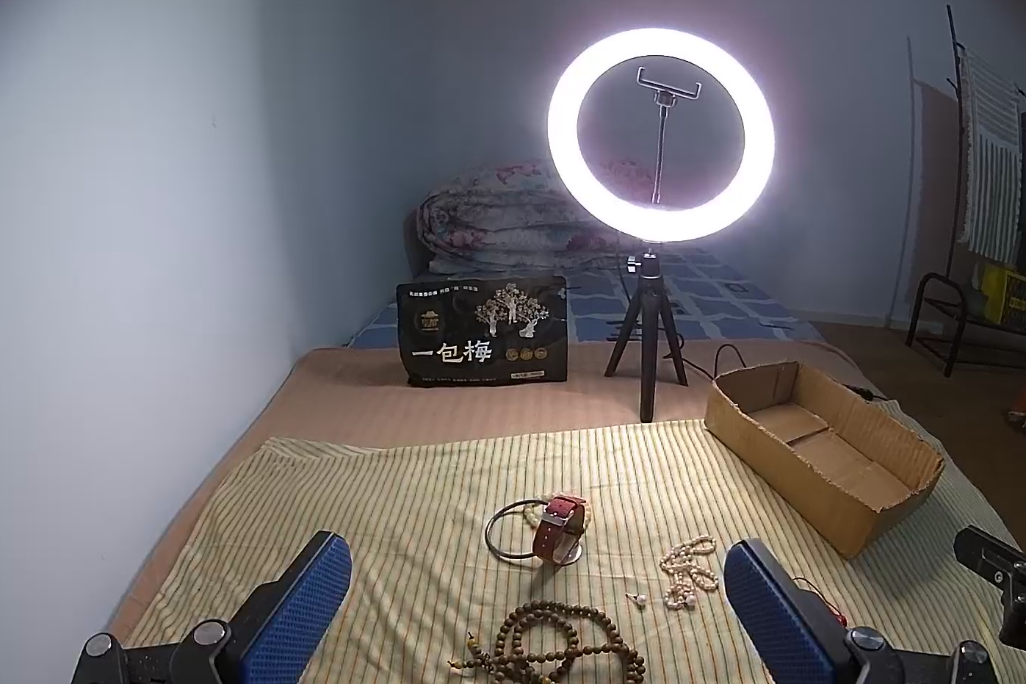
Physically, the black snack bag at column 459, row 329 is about 9.2in in length.
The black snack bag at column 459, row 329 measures 5.8in across.
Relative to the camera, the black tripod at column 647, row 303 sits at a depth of 21.1in.
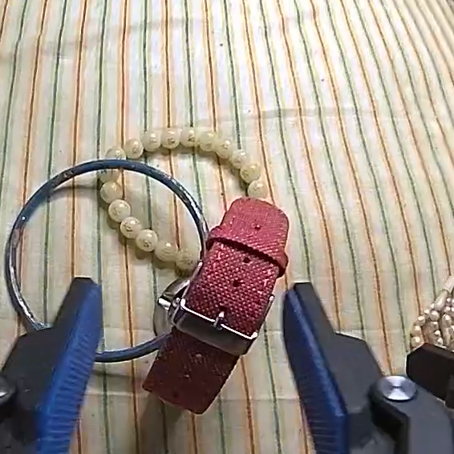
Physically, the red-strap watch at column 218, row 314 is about 2.4in in length.
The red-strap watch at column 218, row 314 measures 0.8in across.
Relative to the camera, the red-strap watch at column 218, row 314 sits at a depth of 4.4in.
